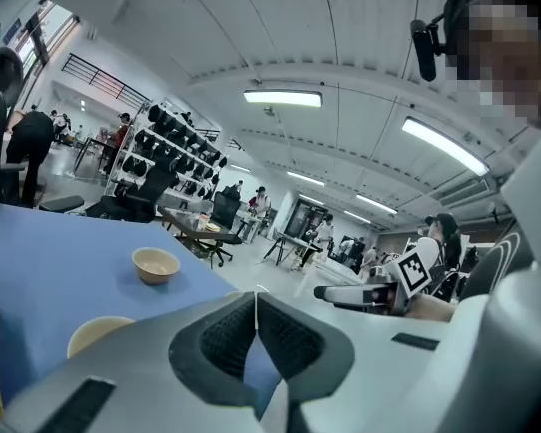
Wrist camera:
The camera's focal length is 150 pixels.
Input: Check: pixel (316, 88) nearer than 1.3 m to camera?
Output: Nope
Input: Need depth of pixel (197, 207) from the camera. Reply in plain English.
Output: 2.24 m, roughly.
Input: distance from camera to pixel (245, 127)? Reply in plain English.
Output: Close to 3.68 m.
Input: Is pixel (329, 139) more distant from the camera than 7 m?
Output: Nope
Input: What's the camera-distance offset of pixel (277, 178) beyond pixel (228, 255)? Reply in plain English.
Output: 2.15 m more distance.
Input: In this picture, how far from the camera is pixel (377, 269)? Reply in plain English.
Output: 0.26 m or so.
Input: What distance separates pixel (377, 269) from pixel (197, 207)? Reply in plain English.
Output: Around 2.43 m, point to point.
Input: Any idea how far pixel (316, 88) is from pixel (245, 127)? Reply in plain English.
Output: Estimated: 2.41 m.
